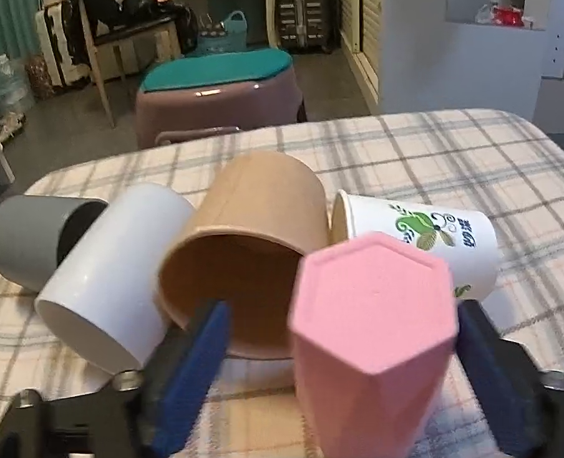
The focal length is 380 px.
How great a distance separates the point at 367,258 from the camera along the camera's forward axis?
0.394 ft

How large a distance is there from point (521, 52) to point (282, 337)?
4.260 feet

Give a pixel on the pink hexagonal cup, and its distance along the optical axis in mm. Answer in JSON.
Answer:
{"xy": [374, 346], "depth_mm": 96}

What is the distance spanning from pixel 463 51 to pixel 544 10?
14.86 inches

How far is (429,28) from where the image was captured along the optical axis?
3.250ft

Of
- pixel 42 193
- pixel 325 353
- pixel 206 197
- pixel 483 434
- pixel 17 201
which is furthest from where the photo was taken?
pixel 42 193

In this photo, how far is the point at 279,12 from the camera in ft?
6.53

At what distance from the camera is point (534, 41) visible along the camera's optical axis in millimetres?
970

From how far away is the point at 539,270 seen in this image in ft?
0.69

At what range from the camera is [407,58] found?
1.06 metres

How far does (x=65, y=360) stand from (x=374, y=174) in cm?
27.5

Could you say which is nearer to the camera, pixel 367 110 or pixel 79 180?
pixel 79 180

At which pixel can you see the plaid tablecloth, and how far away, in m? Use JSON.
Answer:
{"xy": [554, 203], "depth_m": 0.253}

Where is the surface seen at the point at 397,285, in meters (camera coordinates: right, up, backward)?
(0.034, -0.017, -0.110)

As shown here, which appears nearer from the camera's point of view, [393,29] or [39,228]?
[39,228]

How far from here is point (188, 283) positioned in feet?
0.66

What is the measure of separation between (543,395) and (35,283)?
10.67 inches

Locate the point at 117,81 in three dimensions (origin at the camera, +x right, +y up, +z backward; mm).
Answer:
(-1114, 938, -2236)

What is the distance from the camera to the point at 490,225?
7.05 inches
